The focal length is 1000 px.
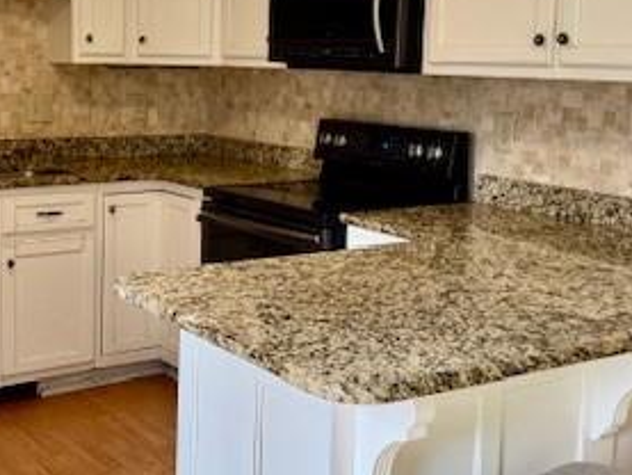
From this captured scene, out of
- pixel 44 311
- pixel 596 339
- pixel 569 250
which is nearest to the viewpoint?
pixel 596 339

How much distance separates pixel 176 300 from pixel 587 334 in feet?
2.43

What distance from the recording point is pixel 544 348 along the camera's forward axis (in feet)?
5.80

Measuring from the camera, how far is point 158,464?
3340 mm

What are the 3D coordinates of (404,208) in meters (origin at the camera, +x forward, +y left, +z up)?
(3.26, -0.28, 0.10)

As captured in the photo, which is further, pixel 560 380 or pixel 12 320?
pixel 12 320

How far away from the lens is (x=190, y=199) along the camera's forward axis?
3827 mm

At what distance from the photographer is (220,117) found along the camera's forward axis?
465 cm

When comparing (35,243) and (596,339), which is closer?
(596,339)

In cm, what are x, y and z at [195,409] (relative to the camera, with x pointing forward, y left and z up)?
(222, 27, -38)

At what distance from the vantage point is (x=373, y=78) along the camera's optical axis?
3.86 meters

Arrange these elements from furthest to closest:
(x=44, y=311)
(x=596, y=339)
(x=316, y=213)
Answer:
1. (x=44, y=311)
2. (x=316, y=213)
3. (x=596, y=339)

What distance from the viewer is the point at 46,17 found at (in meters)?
4.13

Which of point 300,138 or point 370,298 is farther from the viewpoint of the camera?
point 300,138

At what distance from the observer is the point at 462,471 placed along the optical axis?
2.00 meters

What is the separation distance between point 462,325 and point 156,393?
7.75 ft

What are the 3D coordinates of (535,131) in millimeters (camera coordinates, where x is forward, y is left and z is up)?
(3252, -687, 341)

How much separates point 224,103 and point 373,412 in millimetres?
3083

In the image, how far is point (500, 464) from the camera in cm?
207

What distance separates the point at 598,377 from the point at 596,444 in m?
0.17

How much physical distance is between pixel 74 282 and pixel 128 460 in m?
0.79

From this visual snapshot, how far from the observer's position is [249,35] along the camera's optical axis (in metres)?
3.84

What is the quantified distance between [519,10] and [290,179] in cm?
136
